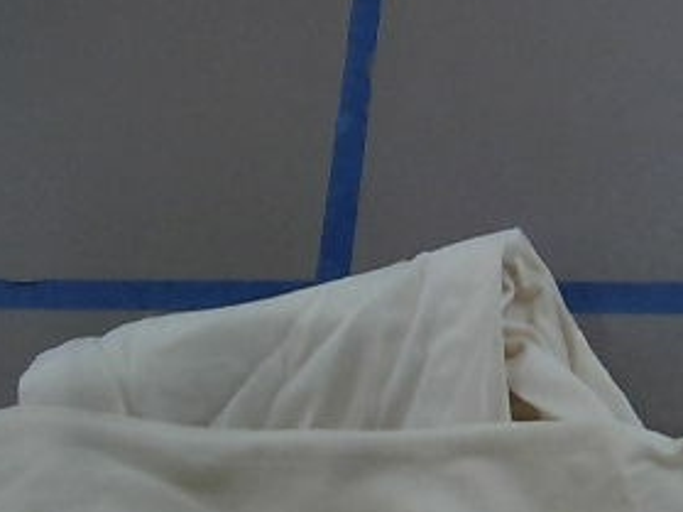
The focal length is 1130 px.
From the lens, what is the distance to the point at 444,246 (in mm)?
330

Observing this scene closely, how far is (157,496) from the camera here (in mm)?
293

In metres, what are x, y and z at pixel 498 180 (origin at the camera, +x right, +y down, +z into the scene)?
(0.047, -0.023, 0.338)

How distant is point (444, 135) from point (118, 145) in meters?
0.105

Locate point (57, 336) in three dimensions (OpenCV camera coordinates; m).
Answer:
(-0.082, 0.024, 0.340)

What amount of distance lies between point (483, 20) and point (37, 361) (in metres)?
0.175

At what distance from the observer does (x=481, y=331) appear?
11.93 inches

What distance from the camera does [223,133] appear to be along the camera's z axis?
36.7 centimetres

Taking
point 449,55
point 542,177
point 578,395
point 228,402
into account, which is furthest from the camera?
point 449,55

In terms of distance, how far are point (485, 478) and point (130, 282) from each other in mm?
126

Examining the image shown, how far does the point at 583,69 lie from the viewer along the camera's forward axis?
1.158ft

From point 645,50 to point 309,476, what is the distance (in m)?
0.171

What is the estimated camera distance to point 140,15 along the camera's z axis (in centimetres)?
40.3

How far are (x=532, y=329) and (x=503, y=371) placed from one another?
16 mm

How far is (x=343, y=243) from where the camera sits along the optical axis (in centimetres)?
33.8

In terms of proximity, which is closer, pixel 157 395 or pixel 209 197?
pixel 157 395

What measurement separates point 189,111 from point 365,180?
0.067m

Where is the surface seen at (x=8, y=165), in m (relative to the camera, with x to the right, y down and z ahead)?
(-0.106, -0.029, 0.378)

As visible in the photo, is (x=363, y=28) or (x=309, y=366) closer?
(x=309, y=366)

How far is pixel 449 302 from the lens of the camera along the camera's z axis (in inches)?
12.22

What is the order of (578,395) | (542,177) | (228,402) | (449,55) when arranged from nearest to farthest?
(578,395) < (228,402) < (542,177) < (449,55)

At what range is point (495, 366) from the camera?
0.979 feet

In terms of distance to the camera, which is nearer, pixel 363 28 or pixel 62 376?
pixel 62 376
